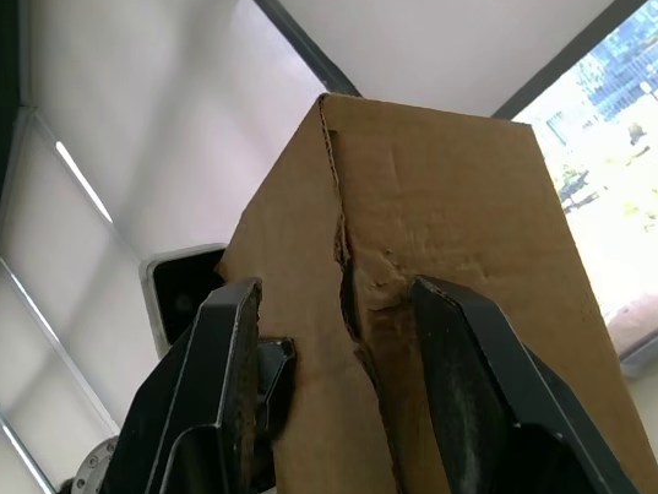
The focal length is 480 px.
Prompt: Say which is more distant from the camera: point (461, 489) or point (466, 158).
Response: Looks like point (466, 158).

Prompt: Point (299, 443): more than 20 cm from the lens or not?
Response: No.

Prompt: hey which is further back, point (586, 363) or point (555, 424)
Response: Point (586, 363) is the more distant one.

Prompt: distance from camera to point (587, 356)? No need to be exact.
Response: Roughly 12 cm from the viewpoint.

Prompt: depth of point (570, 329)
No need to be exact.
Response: Maybe 12 cm.

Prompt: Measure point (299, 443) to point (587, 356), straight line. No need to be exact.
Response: It comes to 8 cm.

